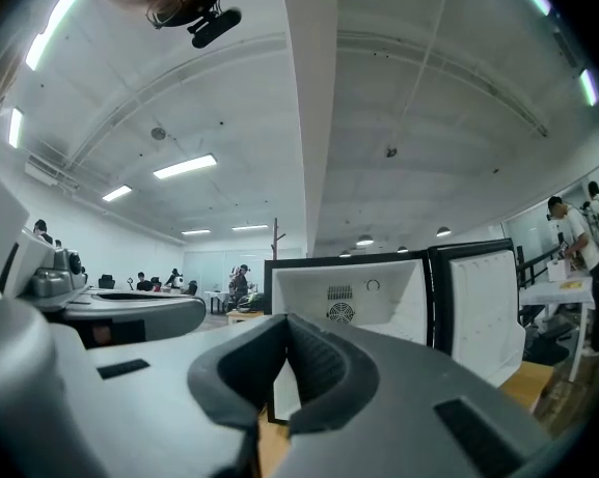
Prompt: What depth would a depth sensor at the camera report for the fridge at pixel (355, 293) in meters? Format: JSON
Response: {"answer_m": 0.51}

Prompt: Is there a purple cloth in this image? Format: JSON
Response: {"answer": false}

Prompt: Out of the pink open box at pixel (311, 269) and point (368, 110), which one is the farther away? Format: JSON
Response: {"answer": null}

